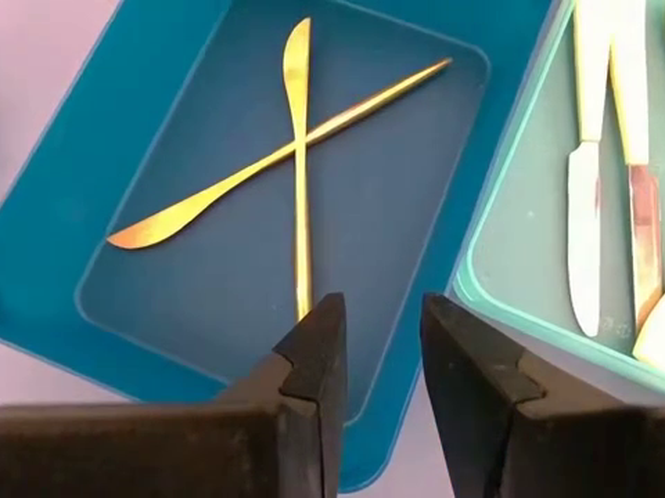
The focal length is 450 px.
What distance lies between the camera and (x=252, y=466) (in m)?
0.036

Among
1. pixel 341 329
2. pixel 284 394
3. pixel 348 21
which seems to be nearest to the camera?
pixel 284 394

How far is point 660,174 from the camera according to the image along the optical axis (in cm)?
24.9

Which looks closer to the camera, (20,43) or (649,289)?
(649,289)

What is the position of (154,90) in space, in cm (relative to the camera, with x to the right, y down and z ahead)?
(-9.9, -8.8, 25.0)

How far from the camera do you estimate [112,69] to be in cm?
21.6

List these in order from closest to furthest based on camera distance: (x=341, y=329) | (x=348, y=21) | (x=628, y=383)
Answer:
1. (x=341, y=329)
2. (x=628, y=383)
3. (x=348, y=21)

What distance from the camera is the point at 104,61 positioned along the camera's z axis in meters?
0.210

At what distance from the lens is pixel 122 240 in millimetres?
246

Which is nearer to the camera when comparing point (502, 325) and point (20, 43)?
point (502, 325)

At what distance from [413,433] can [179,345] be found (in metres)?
0.128

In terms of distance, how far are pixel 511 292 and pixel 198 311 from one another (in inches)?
6.52

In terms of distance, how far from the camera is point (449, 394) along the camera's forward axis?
84 millimetres

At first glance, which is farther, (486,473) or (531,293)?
(531,293)

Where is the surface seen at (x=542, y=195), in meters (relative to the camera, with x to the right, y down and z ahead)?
(0.117, -0.030, 0.248)

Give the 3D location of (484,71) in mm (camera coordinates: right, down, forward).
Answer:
(90, -106, 266)

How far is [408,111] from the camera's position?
262 millimetres

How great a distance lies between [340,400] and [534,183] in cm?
21.0

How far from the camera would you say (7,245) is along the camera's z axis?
0.194 meters

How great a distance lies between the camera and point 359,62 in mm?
270

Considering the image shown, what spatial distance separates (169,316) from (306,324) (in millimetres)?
172

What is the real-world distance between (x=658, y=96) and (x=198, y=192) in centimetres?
27.3
